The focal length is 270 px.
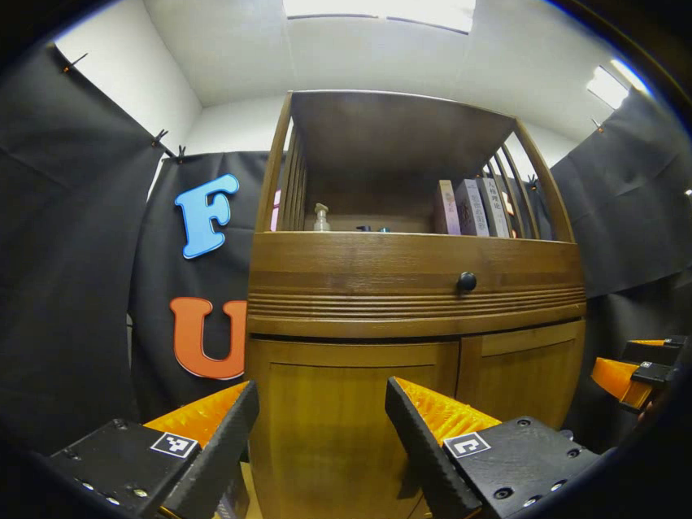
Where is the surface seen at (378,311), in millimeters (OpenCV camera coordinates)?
(37, 67, 288)

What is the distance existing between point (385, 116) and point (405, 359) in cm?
57.6

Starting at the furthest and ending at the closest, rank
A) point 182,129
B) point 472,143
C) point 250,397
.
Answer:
point 182,129 → point 472,143 → point 250,397

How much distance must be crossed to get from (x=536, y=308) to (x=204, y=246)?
0.837 metres

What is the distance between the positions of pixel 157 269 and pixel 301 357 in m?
0.663

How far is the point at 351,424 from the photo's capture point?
25.9cm

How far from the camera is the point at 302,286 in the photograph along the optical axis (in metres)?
0.294

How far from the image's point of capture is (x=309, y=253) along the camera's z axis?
1.010 ft

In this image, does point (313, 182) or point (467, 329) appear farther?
point (313, 182)

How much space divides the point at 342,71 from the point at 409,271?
185.8cm

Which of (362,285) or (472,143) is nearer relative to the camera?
(362,285)

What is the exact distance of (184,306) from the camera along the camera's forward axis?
0.657m

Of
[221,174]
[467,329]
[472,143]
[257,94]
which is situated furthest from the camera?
[257,94]

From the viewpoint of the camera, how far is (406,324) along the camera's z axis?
284mm

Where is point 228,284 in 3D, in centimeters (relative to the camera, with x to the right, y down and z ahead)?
(-34.7, 8.2, 70.7)

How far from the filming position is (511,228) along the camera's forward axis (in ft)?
1.819

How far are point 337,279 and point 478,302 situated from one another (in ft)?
0.599

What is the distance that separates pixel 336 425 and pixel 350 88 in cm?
210.6

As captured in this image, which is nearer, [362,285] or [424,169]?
[362,285]

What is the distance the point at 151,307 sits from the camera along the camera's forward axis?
0.615 meters

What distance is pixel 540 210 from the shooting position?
986 mm

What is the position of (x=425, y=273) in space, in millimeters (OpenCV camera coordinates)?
(97, 19, 305)

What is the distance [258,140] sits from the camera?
1.404 m
